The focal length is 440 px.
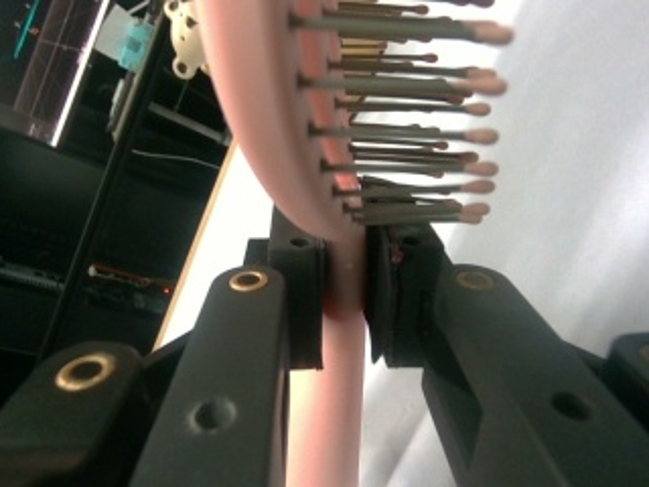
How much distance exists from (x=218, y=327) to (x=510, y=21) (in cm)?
16.8

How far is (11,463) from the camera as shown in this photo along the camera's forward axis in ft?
0.15

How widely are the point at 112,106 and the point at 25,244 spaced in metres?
0.77

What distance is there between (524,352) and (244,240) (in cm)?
28.1

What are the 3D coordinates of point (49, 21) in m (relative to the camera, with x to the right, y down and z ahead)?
(-0.841, -0.680, 1.319)

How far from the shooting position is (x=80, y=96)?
1430 mm

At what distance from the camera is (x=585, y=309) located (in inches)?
4.50

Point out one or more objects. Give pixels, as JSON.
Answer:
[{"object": "bristles", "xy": [410, 153]}]

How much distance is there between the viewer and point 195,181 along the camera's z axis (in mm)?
1668

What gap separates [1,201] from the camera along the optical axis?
1608 millimetres

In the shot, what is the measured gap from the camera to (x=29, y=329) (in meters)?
1.66

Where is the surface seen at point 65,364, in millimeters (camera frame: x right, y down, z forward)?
(-37, 17, 61)

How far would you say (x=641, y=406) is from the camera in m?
0.06

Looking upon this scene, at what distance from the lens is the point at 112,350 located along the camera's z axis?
0.212ft

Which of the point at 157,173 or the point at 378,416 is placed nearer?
the point at 378,416

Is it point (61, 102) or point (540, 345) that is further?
point (61, 102)

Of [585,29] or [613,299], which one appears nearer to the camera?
[613,299]

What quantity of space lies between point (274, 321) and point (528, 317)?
0.129 ft
